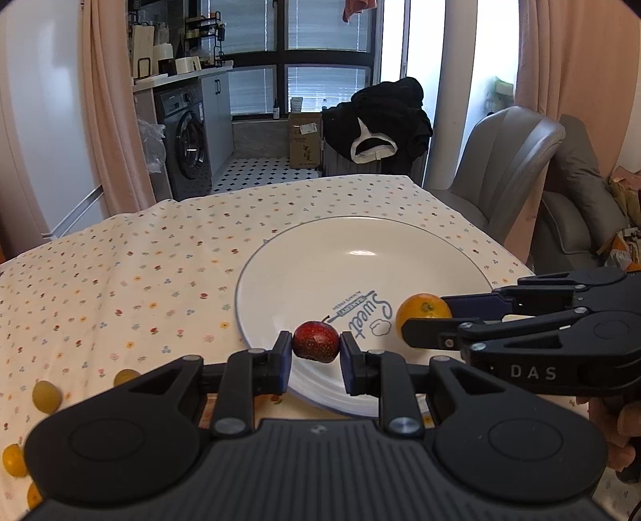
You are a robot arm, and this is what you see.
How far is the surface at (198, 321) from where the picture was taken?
approx. 23.4 centimetres
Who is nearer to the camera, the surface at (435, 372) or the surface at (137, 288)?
the surface at (435, 372)
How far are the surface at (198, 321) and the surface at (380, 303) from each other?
approx. 15.6 centimetres
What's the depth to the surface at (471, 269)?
approx. 24.1 centimetres
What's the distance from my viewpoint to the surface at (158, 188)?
approx. 132.2 centimetres
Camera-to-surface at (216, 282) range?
approx. 27.2 centimetres
